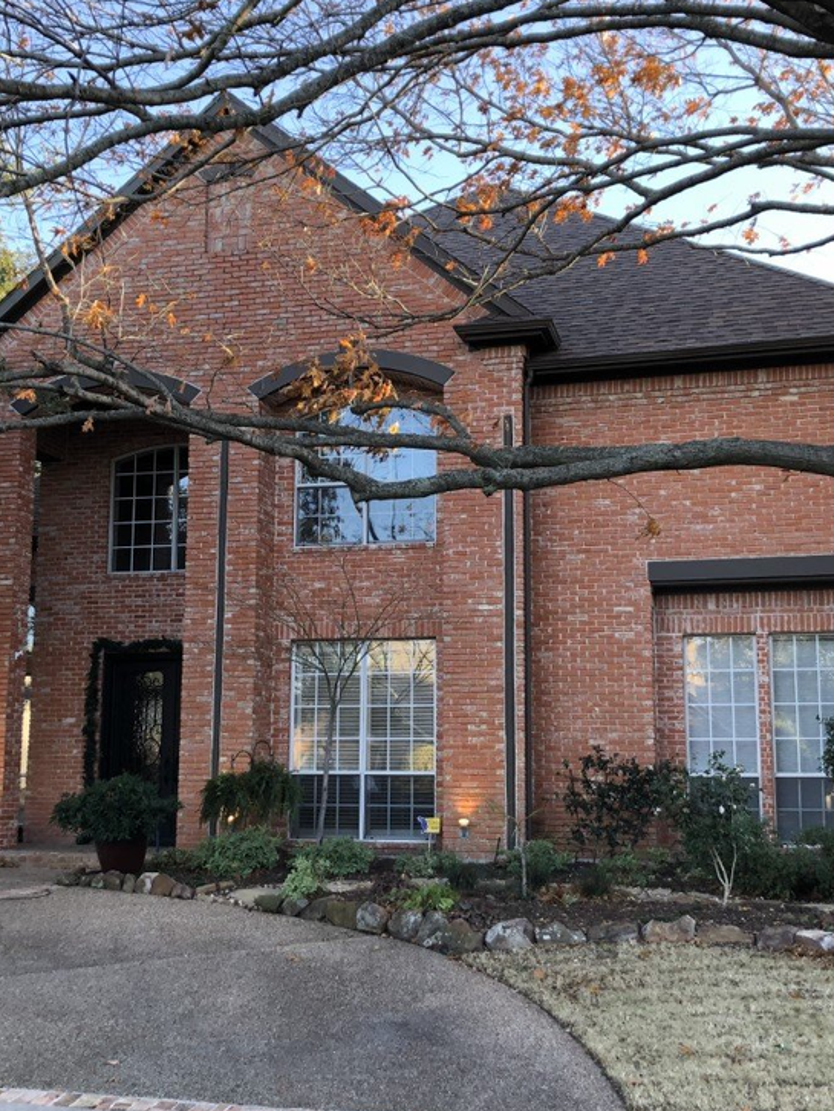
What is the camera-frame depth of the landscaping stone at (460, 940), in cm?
803.9
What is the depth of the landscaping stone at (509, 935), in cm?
799.2
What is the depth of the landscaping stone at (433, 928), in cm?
821.9
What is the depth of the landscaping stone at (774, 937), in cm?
778.1
